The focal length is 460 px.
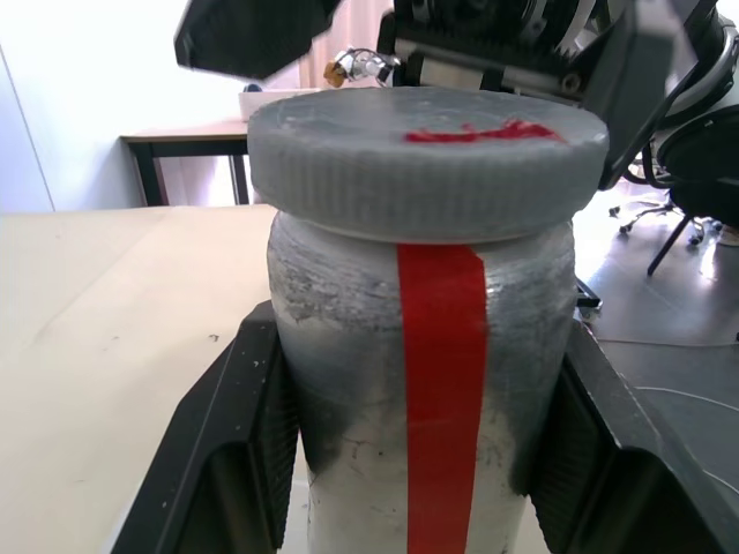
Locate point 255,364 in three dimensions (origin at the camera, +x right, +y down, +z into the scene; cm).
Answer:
(-1.7, 1.3, 6.9)

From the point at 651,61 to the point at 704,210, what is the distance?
0.265m

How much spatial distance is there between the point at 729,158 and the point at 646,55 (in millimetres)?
237

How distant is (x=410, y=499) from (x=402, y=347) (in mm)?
28

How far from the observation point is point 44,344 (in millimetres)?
338

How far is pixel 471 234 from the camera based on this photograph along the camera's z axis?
53 millimetres

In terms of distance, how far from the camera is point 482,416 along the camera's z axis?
62mm

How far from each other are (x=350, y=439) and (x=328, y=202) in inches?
1.39

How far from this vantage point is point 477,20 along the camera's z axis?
0.125 m

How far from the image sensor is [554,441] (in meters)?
0.069

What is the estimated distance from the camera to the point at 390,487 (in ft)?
0.225

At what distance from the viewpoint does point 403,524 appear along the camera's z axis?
7.2 cm

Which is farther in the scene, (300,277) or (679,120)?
(679,120)

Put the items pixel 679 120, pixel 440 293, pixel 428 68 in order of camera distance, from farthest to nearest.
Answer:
pixel 679 120, pixel 428 68, pixel 440 293

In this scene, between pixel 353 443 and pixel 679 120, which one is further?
pixel 679 120

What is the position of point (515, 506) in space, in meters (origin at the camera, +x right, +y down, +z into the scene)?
(0.025, 0.039, 0.077)

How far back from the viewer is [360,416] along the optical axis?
6.4 centimetres
